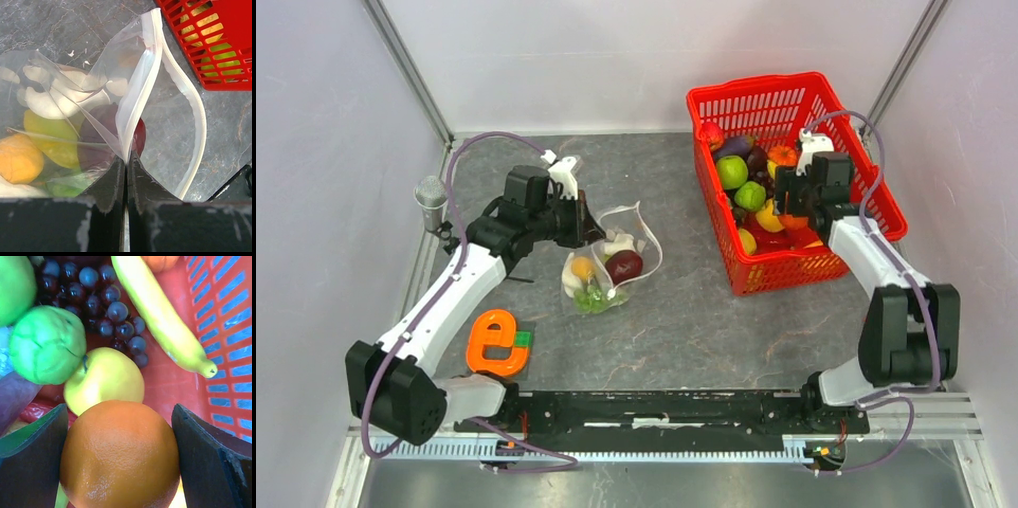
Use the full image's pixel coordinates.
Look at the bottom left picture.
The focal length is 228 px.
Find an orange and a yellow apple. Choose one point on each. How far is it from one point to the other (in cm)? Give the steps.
Orange: at (119, 455), depth: about 10.5 cm
Yellow apple: at (106, 379), depth: about 18.9 cm
Gap in the image plane: about 3.8 cm
Depth gap = 18.9 - 10.5 = 8.4 cm
Straight-line distance = sqrt(gap in the image plane^2 + depth gap^2) = sqrt(3.8^2 + 8.4^2) = 9.2 cm
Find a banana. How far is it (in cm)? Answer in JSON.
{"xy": [158, 313], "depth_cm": 23.7}
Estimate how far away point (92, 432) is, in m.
0.113
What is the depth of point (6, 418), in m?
0.190
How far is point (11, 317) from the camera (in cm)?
17.8
